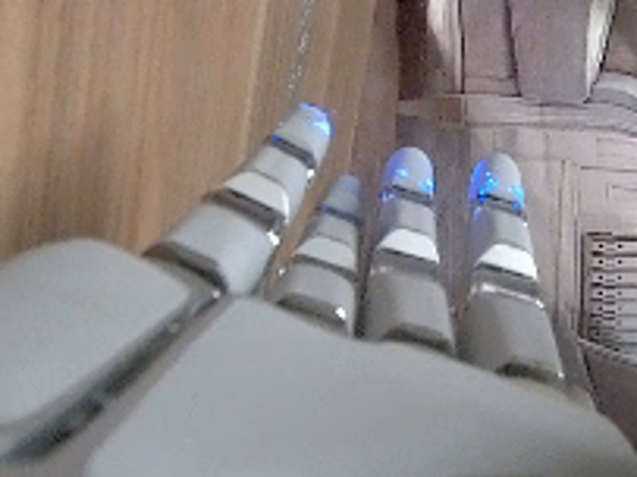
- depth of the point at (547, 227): 60.6 centimeters.
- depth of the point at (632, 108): 62.6 centimeters.
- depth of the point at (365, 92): 64.2 centimeters.
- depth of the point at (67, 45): 19.4 centimeters.
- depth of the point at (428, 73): 62.2 centimeters.
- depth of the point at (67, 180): 20.9 centimeters.
